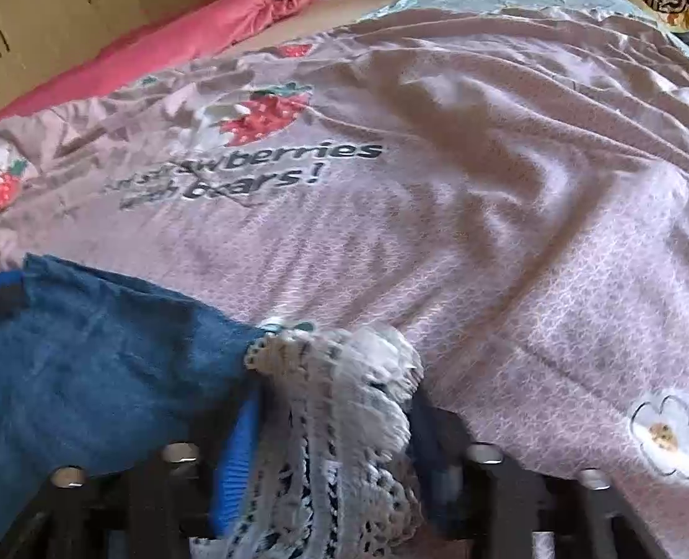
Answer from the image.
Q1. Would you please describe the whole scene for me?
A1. A black gripper is at the bottom of the view, with white lacy fabric and some blue material between its jaws. Beneath them is a wrinkled pinkish sheet printed with strawberries, lettering and a white flower, and a dark blue cloth lies on the left. Further back there are a bright pinkish-red fabric and a tan surface.

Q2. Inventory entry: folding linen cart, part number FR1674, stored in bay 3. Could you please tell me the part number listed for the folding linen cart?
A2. The part number listed for the folding linen cart is FR1674.

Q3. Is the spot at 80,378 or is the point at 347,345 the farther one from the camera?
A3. spot at 80,378

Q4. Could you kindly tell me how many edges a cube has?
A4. A cube has 12 edges.

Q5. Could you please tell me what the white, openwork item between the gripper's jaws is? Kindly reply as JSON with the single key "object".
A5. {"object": "piece of lace fabric"}

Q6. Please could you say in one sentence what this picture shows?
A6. The picture shows a gripper at white lace and blue cloth above a rumpled, pinkish printed sheet.

